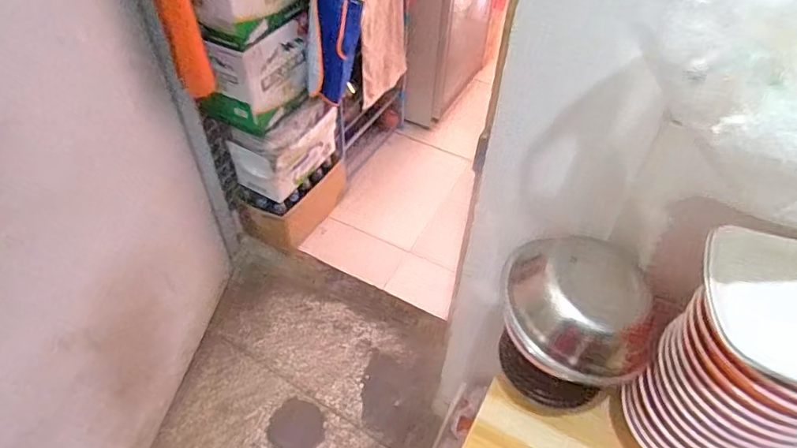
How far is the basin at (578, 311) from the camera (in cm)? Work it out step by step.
Opposite edges: (502, 309), (653, 309)
Physical size ≈ 20.8 cm
Apparent size = 653 - 502 = 151 px
Focal length ≈ 520 px
Distance = focal length · physical size / apparent size = 520 · 20.8 / 151 = 71.6 cm
